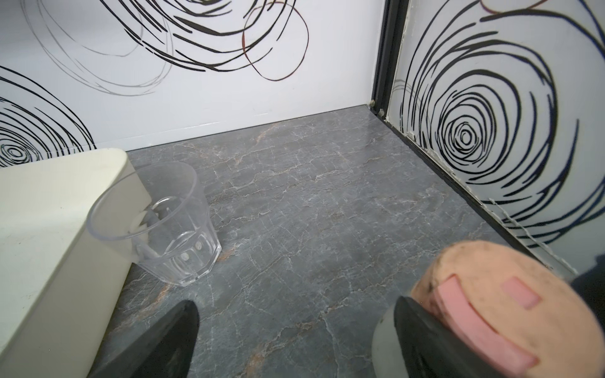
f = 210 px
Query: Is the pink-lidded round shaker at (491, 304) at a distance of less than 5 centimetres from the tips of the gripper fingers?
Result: nope
